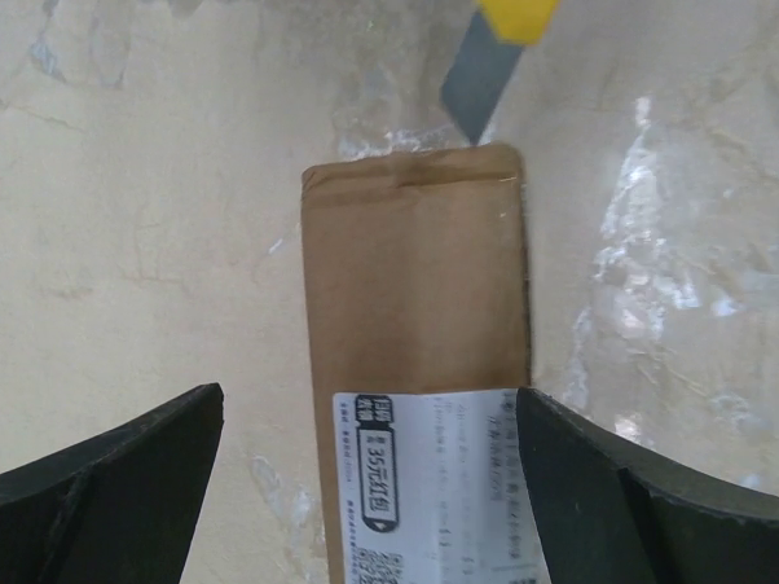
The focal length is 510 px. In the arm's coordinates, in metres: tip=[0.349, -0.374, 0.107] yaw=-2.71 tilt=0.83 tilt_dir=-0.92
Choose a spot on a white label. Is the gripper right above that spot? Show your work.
White label: at (436, 521)
Spot straight below the gripper: (376, 391)
Gap right in the image ≈ 0.020 m
Gap up in the image ≈ -0.040 m
Image right, in the arm's axes = (cos(yaw), sin(yaw)) = (cos(-2.71), sin(-2.71)) = (-0.908, -0.418)
Image up, in the arm's axes = (-sin(yaw), cos(yaw)) = (0.418, -0.908)
Move = gap right * image right + gap up * image up = 0.020 * (-0.908, -0.418) + (-0.040) * (0.418, -0.908) = (-0.035, 0.028) m
New position = tip + move = (0.349, -0.374) + (-0.035, 0.028) = (0.314, -0.346) m
Distance to move = sqrt((-0.035)^2 + 0.028^2) = 0.045 m
Lined up (within 0.02 m)? 0.045 >= 0.02, so no
